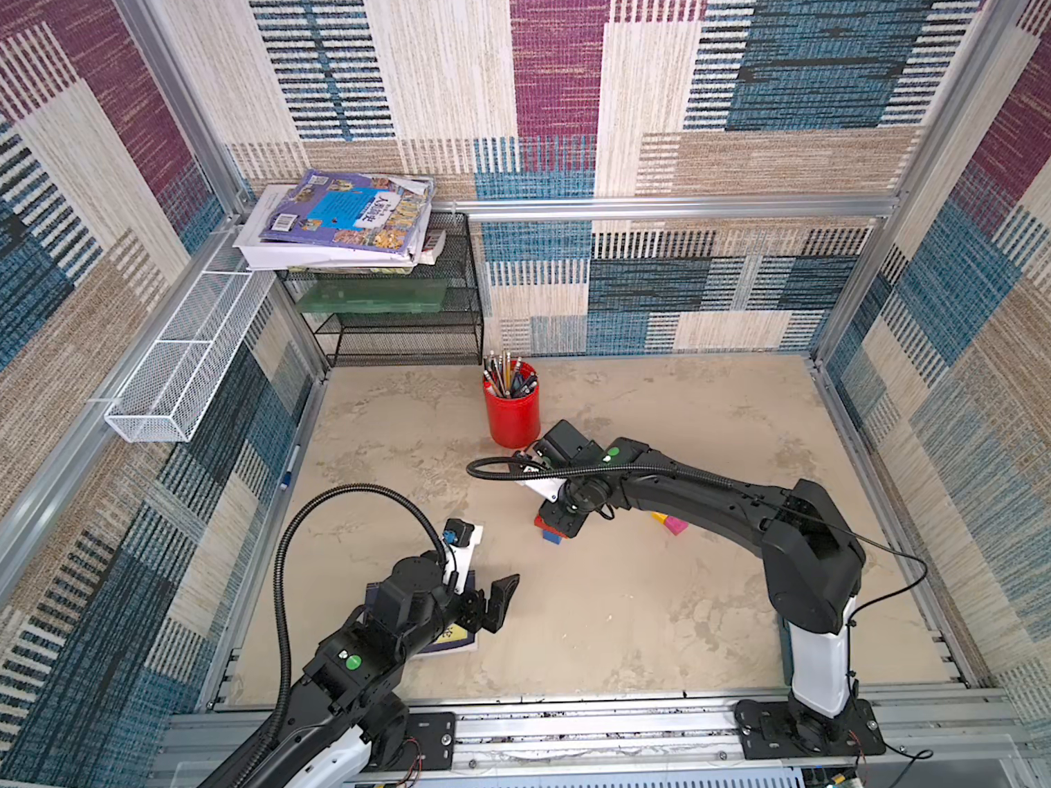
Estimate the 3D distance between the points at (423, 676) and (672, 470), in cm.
52.8
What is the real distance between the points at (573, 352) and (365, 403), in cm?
49.4
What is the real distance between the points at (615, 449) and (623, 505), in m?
0.071
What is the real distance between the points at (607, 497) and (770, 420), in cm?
61.9
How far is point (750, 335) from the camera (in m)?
1.240
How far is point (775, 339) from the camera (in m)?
1.252
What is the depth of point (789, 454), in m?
1.066
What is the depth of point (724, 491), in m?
0.558
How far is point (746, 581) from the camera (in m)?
0.901
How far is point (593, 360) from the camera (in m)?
1.251
